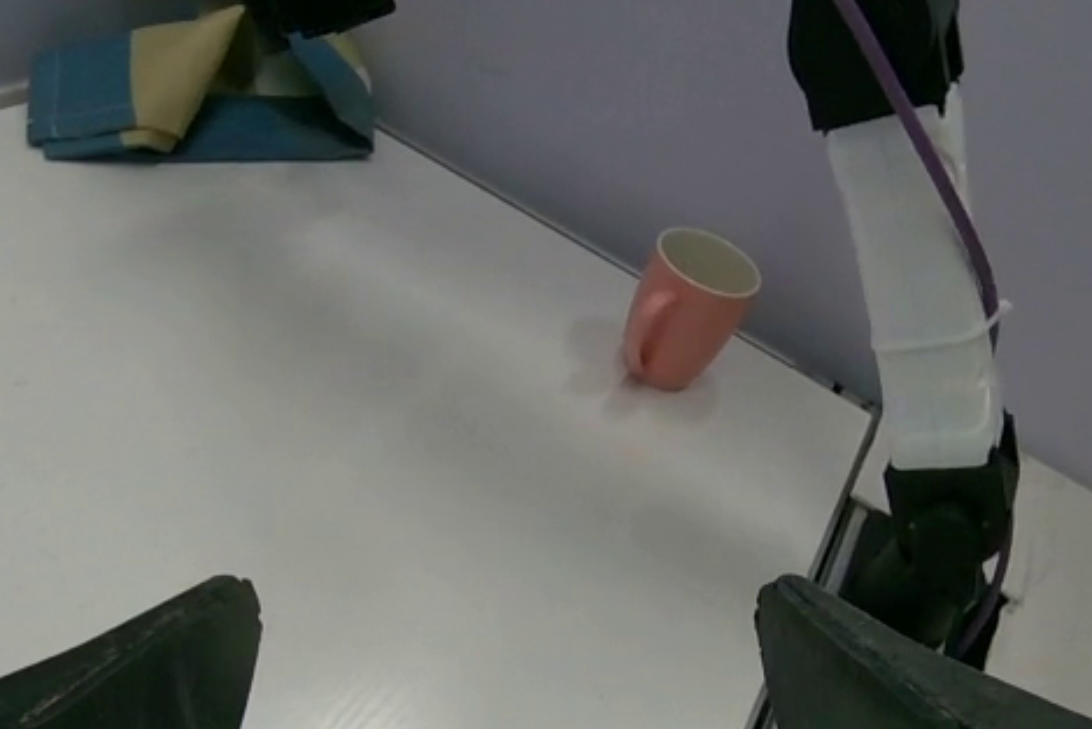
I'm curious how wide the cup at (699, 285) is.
7.7 centimetres
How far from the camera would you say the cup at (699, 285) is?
69.2 centimetres
